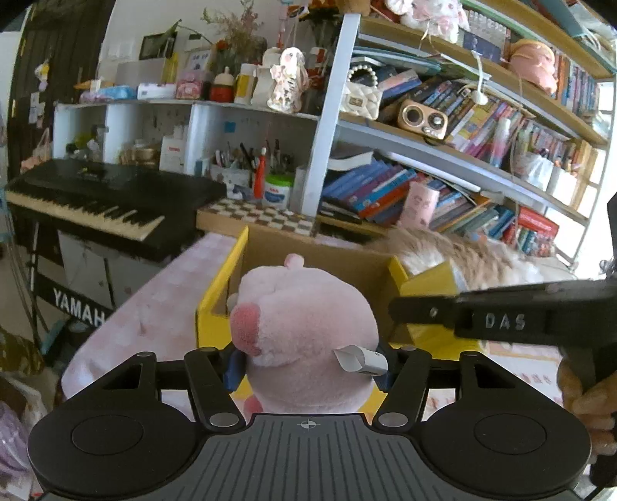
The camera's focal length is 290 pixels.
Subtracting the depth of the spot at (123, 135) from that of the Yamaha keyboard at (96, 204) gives -262 millimeters.
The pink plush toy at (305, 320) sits 104 millimeters from the camera.
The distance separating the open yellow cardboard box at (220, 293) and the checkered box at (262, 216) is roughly 412 millimeters.
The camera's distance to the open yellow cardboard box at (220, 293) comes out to 288 millimeters.
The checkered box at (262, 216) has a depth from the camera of 673 millimeters.
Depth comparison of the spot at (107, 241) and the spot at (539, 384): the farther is the spot at (107, 241).
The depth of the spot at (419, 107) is 628 millimeters.
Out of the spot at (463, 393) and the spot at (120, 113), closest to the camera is the spot at (463, 393).
